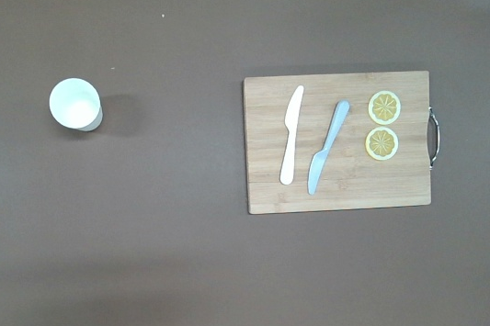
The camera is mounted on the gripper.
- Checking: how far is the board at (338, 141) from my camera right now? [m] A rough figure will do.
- Roughly 0.62 m.
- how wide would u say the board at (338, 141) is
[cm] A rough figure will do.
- Roughly 33 cm.
